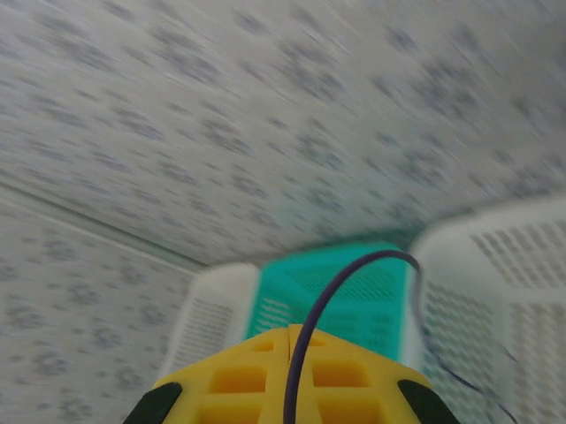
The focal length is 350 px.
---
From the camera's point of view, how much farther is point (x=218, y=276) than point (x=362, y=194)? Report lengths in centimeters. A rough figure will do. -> About 31 centimetres
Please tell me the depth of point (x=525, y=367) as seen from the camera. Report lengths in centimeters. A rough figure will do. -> About 30 centimetres
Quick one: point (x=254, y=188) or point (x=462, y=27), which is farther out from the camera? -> Point (x=254, y=188)
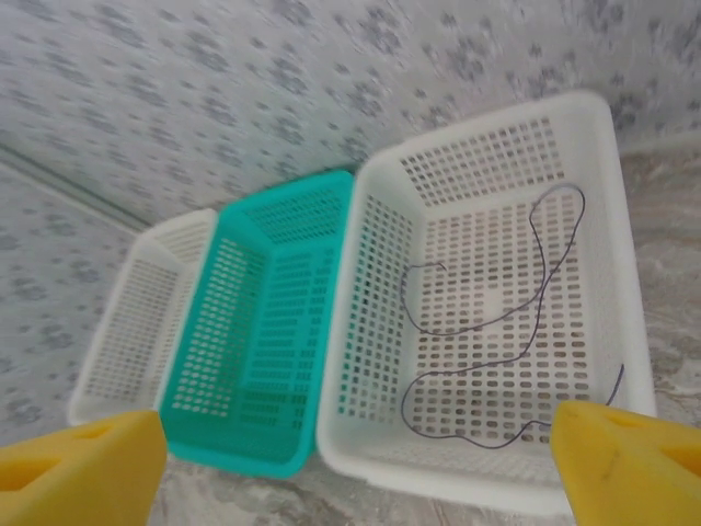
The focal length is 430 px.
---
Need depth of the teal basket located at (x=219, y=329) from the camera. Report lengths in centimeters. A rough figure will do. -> About 62 centimetres
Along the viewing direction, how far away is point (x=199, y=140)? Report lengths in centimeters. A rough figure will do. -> About 58 centimetres
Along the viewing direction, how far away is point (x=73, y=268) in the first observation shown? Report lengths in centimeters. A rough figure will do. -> About 60 centimetres
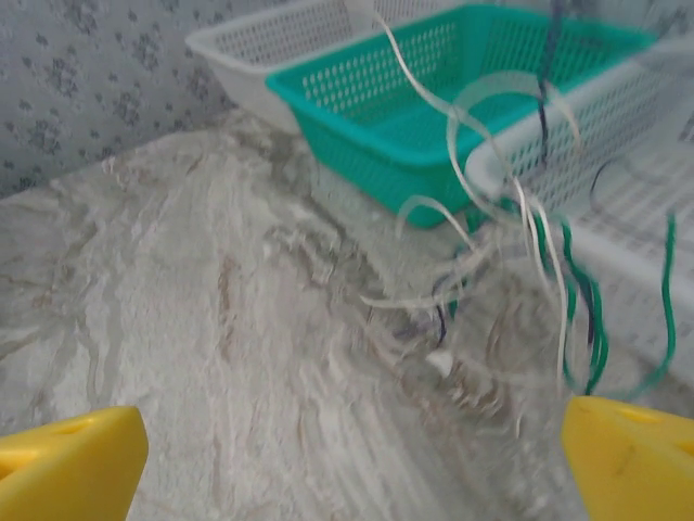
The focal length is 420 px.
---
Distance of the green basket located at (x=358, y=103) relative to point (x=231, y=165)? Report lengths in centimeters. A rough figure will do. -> About 18 centimetres
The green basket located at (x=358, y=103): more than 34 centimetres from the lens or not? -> Yes
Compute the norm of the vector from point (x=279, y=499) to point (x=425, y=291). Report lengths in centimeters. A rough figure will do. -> About 19 centimetres
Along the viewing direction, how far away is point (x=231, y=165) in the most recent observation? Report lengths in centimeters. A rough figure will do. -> About 54 centimetres
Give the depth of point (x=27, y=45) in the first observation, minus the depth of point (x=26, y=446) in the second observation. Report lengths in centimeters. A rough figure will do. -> 19 centimetres
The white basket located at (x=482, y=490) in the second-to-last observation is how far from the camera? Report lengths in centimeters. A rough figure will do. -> About 30 centimetres
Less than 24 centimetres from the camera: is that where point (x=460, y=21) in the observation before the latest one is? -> No
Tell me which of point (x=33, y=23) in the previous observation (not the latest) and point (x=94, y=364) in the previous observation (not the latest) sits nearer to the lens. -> Point (x=33, y=23) in the previous observation (not the latest)
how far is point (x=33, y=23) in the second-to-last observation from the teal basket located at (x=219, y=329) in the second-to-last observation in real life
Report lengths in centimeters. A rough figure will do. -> About 41 centimetres
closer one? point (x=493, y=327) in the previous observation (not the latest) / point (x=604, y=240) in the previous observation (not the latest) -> Point (x=604, y=240) in the previous observation (not the latest)
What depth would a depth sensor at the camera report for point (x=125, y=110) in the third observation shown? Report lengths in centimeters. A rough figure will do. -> About 63 centimetres
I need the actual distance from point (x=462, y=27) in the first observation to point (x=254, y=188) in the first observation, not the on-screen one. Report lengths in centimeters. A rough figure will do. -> About 26 centimetres
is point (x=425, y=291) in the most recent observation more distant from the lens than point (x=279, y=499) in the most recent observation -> Yes
